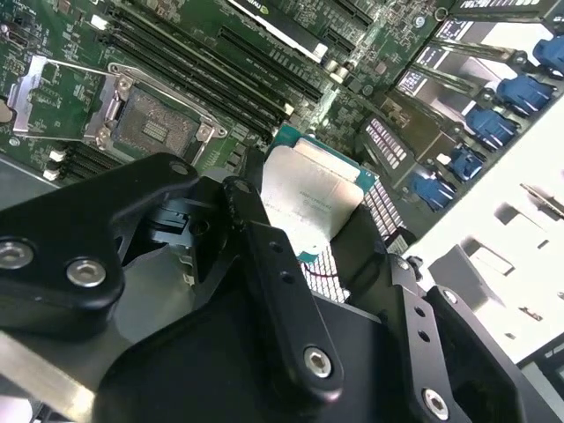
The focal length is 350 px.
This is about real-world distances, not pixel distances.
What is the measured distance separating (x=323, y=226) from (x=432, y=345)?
0.073 m

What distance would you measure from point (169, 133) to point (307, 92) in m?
0.119

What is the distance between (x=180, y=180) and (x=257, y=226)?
0.027 m

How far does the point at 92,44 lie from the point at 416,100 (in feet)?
0.795

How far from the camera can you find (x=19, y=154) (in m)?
0.304

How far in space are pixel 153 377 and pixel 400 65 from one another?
0.280 metres

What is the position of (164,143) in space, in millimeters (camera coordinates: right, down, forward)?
(-99, -57, 297)

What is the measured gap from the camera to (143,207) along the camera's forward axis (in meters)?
0.086

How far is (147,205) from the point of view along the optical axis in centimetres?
8.8

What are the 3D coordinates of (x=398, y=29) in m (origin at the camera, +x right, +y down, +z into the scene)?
(0.088, -0.134, 0.257)

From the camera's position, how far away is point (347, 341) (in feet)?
0.260

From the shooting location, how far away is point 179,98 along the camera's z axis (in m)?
0.279

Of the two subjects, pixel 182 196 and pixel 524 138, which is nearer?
pixel 182 196

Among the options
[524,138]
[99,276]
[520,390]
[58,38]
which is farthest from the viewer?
[58,38]

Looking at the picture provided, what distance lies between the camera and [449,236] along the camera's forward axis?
0.541ft

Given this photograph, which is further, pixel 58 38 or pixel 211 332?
pixel 58 38

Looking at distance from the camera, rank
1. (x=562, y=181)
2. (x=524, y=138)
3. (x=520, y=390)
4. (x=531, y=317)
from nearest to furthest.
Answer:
1. (x=520, y=390)
2. (x=524, y=138)
3. (x=562, y=181)
4. (x=531, y=317)

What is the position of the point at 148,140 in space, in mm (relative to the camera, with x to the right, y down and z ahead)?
(-113, -59, 296)

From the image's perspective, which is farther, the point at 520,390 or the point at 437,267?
the point at 437,267

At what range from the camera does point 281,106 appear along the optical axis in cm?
27.7

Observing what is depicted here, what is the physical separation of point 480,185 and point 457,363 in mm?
85

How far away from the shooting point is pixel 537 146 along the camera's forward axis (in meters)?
0.143

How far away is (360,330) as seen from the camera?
85 mm
